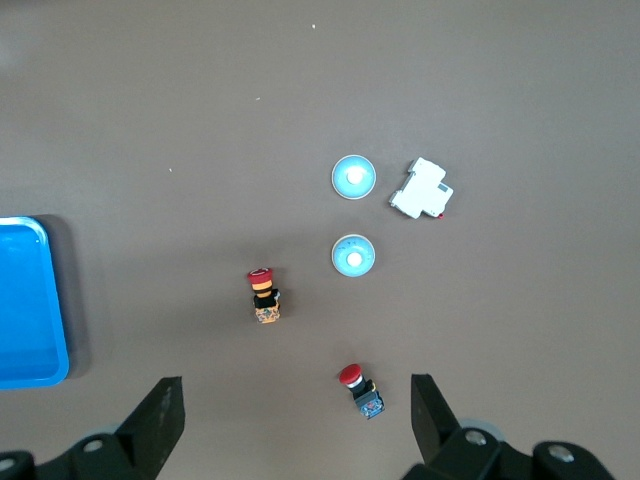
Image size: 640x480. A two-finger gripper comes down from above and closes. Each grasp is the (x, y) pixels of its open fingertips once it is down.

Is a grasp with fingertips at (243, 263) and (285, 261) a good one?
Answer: No

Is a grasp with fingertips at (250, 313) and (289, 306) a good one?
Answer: Yes

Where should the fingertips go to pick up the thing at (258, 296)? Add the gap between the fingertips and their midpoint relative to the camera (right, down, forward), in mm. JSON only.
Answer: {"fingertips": [[248, 296], [286, 291]], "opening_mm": 58, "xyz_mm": [-83, 79, 587]}

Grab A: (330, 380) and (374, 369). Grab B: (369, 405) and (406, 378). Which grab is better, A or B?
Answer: A

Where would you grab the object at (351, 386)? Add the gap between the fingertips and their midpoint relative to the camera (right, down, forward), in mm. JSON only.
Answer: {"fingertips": [[348, 397], [378, 377]], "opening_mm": 58, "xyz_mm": [64, 228, 603]}

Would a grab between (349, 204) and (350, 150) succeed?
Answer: Yes

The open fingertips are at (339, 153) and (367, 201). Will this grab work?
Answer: Yes

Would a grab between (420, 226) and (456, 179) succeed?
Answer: Yes

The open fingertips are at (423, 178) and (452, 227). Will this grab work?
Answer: No

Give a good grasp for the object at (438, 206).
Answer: [[421, 219], [424, 156]]

